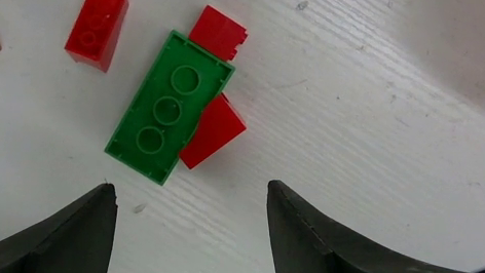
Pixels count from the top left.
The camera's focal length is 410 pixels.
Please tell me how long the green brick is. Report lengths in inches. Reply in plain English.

The true length of the green brick, not its pixel size, is 2.5 inches.

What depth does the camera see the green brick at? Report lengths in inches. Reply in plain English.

The distance between the lens and the green brick is 7.0 inches.

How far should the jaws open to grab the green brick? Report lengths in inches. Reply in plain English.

The breadth of the green brick is about 1.2 inches.

